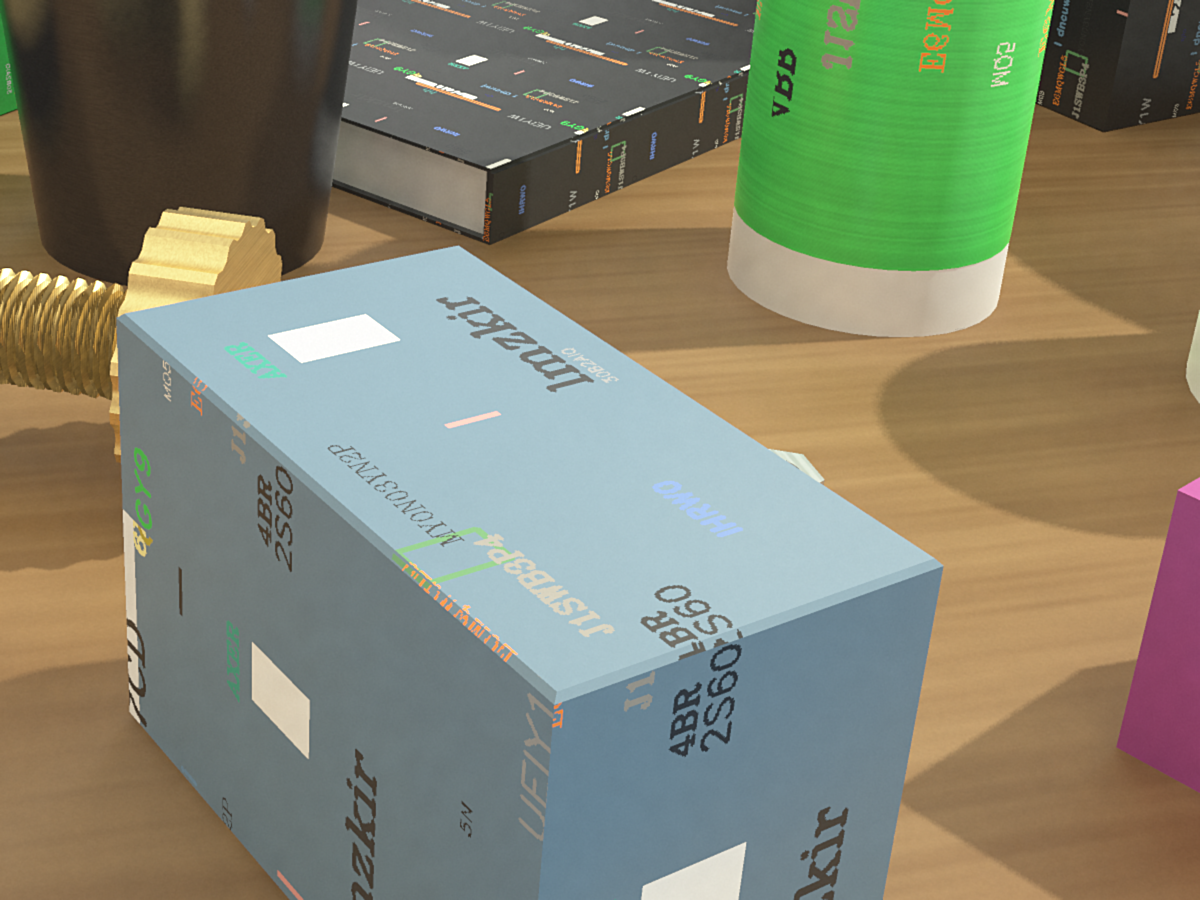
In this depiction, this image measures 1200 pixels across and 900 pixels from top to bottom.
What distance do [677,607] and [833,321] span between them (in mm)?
226

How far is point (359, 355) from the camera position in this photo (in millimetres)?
265

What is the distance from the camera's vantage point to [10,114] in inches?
20.12

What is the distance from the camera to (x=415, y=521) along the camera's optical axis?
230 mm

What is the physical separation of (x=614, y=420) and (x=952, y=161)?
0.612ft

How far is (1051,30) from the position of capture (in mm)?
569

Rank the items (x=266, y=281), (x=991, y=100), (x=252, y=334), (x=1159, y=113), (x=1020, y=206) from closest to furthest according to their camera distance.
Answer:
(x=252, y=334) < (x=266, y=281) < (x=991, y=100) < (x=1020, y=206) < (x=1159, y=113)

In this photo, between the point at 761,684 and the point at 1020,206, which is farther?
the point at 1020,206

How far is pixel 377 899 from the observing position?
0.246 meters

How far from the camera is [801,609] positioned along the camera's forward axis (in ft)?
0.724

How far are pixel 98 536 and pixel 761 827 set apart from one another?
15.2 centimetres

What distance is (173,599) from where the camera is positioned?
0.277 m

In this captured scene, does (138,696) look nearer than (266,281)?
Yes

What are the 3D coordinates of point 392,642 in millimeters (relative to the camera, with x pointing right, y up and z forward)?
(-23, -21, 228)

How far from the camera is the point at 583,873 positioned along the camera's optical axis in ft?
0.712

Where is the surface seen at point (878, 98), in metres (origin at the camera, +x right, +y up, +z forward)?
(0.055, 0.069, 0.413)

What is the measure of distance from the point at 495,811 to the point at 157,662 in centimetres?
8.6
